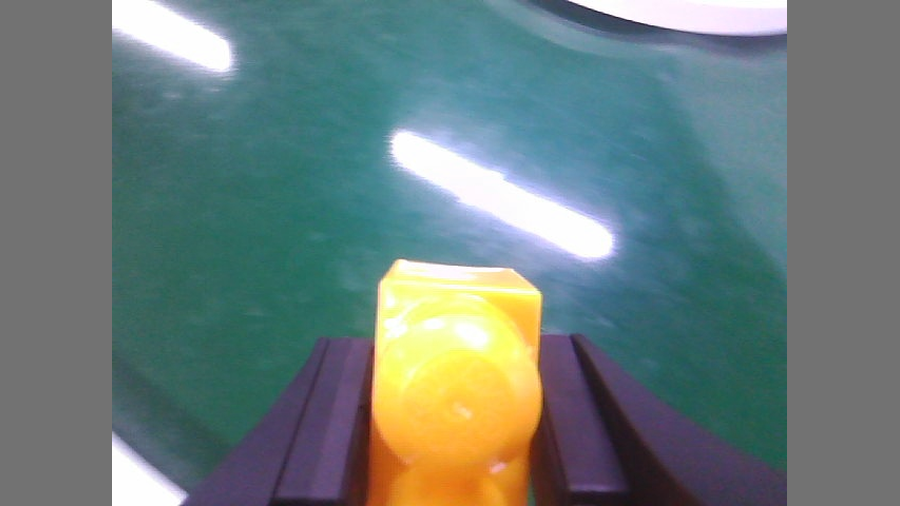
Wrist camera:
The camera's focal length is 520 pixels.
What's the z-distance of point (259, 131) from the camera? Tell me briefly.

Approximately 40.6 centimeters.

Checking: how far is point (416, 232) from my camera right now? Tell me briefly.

The depth is 37.7 centimeters.

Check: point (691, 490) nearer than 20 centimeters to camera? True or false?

True.

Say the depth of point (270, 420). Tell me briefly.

Approximately 8.6 centimeters.

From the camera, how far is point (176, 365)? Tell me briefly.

About 31.6 centimeters from the camera.

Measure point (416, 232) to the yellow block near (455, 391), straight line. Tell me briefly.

Just about 29.1 centimeters.

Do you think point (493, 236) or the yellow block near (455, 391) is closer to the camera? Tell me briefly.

The yellow block near (455, 391), I think.

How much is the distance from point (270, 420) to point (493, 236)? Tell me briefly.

Looks like 30.5 centimeters.

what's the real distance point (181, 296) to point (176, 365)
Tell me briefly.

It comes to 4.4 centimeters.

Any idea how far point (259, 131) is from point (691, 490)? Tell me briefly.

40.0 centimeters or so.

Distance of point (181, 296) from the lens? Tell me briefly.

Looks like 33.6 centimeters.

